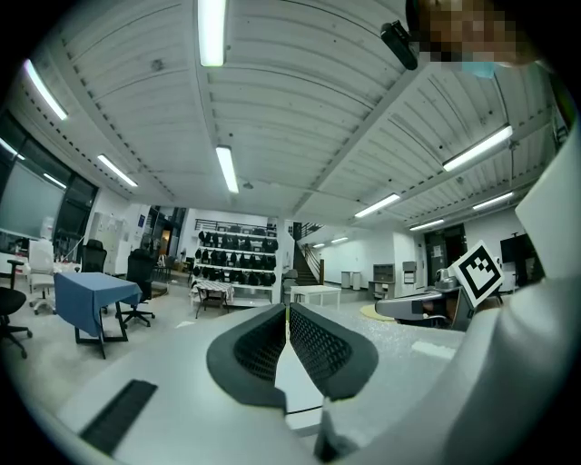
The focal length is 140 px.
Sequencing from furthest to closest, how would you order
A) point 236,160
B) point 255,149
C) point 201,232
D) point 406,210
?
point 406,210, point 201,232, point 236,160, point 255,149

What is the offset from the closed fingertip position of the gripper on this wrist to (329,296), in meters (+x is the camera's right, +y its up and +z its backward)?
(1.349, -1.991, -4.097)

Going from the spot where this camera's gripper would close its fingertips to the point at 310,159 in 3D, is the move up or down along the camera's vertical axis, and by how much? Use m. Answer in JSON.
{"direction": "up", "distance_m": 1.335}

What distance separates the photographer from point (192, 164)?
221.1 cm

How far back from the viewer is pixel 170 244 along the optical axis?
4.712 m

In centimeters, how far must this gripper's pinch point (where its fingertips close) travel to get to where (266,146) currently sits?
233.8

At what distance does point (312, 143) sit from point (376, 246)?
434.7 centimetres

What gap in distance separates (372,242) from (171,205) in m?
7.153

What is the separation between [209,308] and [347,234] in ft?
18.181

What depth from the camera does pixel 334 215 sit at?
14.822 feet

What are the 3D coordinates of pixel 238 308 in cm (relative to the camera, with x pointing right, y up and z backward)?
(-125.4, -183.2, -306.2)

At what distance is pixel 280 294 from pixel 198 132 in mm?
4036

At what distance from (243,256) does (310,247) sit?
3.162 m

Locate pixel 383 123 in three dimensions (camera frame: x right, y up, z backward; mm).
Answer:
(1216, 1426, -1267)

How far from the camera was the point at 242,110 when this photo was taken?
1299 millimetres

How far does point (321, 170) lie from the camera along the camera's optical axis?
7.856 feet

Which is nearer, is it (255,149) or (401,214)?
(255,149)

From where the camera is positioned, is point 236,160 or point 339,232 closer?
point 236,160

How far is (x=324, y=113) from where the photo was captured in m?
1.326

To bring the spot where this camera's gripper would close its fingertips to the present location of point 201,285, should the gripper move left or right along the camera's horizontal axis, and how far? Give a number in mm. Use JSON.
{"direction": "left", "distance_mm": 1671}

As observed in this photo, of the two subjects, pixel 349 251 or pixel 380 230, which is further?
pixel 349 251

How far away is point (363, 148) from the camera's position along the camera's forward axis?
1.753 meters

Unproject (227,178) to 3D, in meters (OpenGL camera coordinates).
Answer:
(-1.060, 0.973, -2.159)

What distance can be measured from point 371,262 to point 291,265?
3065mm

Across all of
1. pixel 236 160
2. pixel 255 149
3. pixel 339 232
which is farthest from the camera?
pixel 339 232

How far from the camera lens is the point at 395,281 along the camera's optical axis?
3643mm

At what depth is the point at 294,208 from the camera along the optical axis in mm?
4142
